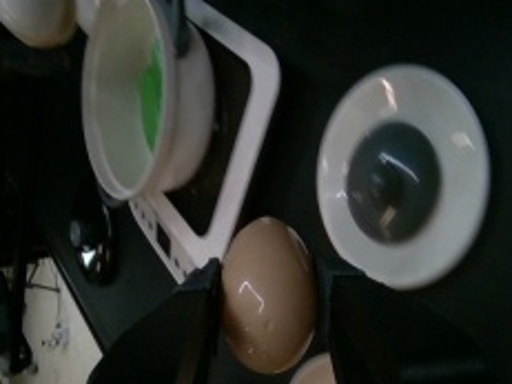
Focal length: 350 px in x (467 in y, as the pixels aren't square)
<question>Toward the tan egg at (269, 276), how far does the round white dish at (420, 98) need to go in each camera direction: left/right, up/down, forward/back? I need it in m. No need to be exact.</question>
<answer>0.09 to the left, then 0.07 down, then 0.08 back</answer>
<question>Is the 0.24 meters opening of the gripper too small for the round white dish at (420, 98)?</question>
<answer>no</answer>
